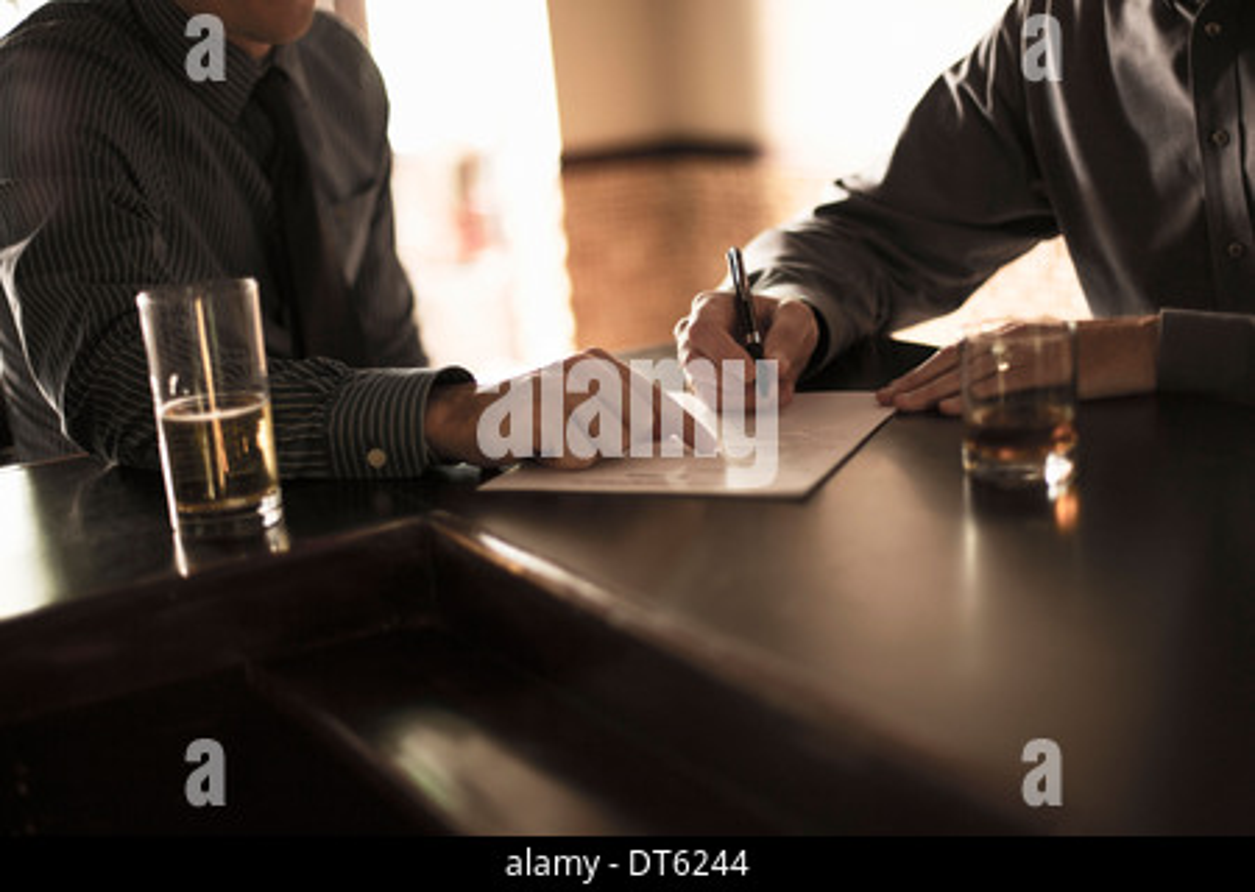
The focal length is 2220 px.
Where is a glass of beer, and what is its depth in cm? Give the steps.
Position in the image: (213, 405)
Edges: (196, 285), (230, 533)
Size in pixels = sqrt((230 - 196)^2 + (533 - 285)^2) = 250 px
True size ≈ 15.0 cm
Distance from the camera = focal length * true size / size in pixels = 2220 * 15.0 / 250 = 133.2 cm
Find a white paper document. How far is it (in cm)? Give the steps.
Position in the image: (732, 458)
Edges: (483, 489), (888, 419)
Size in pixels = sqrt((888 - 483)^2 + (489 - 419)^2) = 411 px
True size ≈ 25.6 cm
Distance from the camera = focal length * true size / size in pixels = 2220 * 25.6 / 411 = 138.3 cm
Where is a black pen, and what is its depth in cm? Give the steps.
Position in the image: (746, 305)
Edges: (732, 249), (757, 360)
Size in pixels = sqrt((757 - 732)^2 + (360 - 249)^2) = 114 px
True size ≈ 8.3 cm
Distance from the camera = focal length * true size / size in pixels = 2220 * 8.3 / 114 = 161.6 cm
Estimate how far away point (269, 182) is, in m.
1.819
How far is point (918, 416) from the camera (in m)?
1.458
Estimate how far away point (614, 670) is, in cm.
115.8
